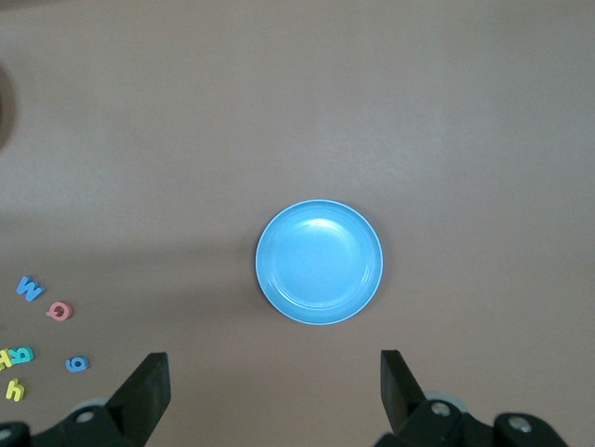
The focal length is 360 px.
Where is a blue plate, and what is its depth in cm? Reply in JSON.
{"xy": [319, 251], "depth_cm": 57.4}
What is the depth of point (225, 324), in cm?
59.7
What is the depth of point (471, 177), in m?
0.562
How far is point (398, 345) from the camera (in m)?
0.589
